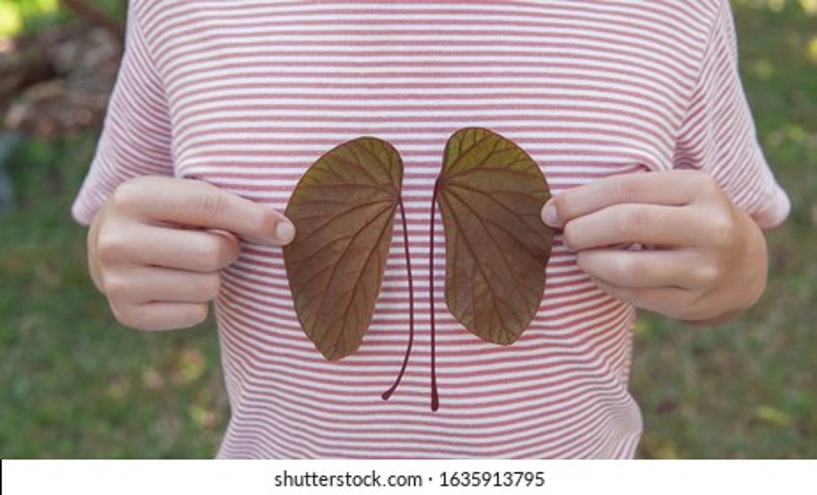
Tell me the distance from the viewpoint to the leaf stem at pixel <430, 299>. Report lengths in centimetres. around 74.1 cm
The leaf stem at pixel <430, 299> — real length in centimetres? around 12.0 cm
Quick check: width of the pair of kidney shaped leaves in centimetres? around 13.3 cm
Need to know how long the brown leaf at pixel <342, 241> is before moving on. Report lengths in centimetres. around 11.3 cm
distance the pair of kidney shaped leaves at pixel <471, 227> and the leaf stem at pixel <430, 299>
Report lengths in centimetres. around 4.4 cm
camera to the pair of kidney shaped leaves distance pls
Report lengths in centimetres. around 73.1 cm
